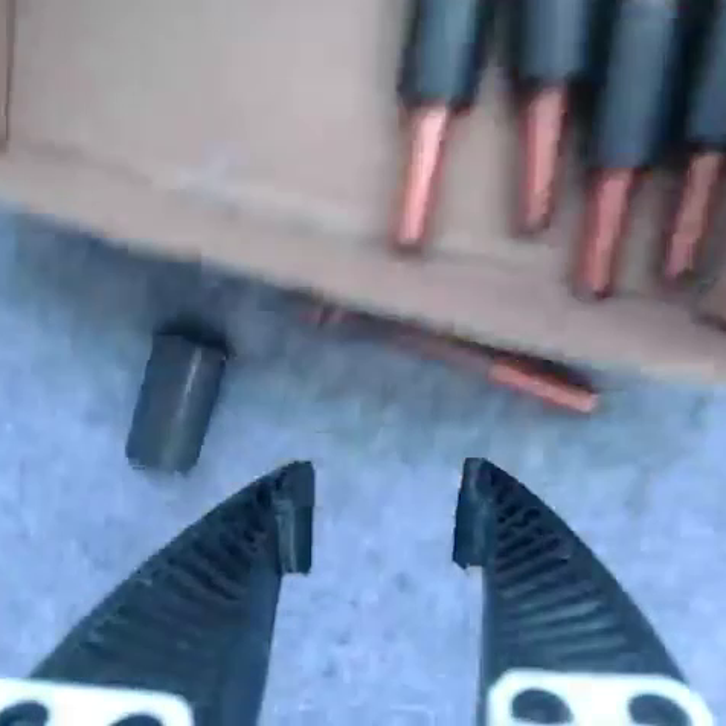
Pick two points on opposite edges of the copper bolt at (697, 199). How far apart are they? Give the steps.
True size ≈ 2.8 cm
Opposite edges: (675, 279), (711, 153)
Apparent size = √((711 − 675)² + (279 − 153)²) = 131 px
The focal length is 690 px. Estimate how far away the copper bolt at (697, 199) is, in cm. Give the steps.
Distance from the camera = focal length × true size / apparent size = 690 × 2.8 / 131 = 14.7 cm
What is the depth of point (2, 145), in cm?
15.9
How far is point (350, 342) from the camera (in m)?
0.173
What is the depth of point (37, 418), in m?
0.186
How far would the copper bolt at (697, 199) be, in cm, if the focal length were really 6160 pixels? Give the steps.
Distance from the camera = focal length × true size / apparent size = 6160 × 2.8 / 131 = 131.7 cm
